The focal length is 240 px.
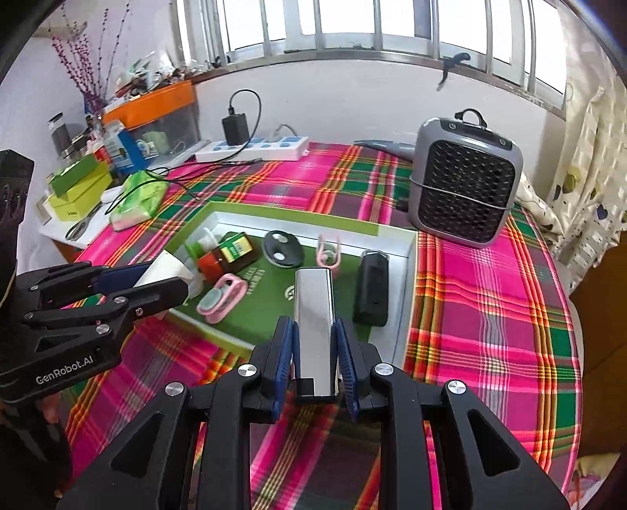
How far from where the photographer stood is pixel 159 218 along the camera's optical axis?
32.8cm

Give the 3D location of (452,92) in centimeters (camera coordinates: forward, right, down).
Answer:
(38.5, 32.7, -39.7)

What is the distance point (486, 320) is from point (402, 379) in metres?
0.163

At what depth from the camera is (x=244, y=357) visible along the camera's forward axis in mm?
170

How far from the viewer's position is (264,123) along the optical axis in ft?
1.898

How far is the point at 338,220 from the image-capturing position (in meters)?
0.228

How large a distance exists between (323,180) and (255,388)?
33.2cm

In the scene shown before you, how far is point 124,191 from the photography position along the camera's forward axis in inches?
13.62

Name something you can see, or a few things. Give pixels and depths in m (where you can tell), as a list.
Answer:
- tray (408, 271)
- pink clip (221, 294): 0.191 m
- black case (371, 288): 0.184 m
- heater (464, 192): 0.193 m

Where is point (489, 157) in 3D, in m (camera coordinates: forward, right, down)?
(0.159, 0.161, -0.095)

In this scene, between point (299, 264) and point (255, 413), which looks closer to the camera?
point (255, 413)

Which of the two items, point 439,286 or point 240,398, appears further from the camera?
point 439,286

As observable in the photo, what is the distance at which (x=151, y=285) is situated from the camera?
115 millimetres

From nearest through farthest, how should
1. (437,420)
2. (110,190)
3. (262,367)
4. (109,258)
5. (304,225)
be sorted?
(437,420) < (262,367) < (304,225) < (109,258) < (110,190)

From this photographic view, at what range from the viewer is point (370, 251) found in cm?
21.3

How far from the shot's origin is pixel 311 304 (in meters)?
0.127

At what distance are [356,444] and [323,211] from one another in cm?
25.3

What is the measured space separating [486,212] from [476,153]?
0.062 metres
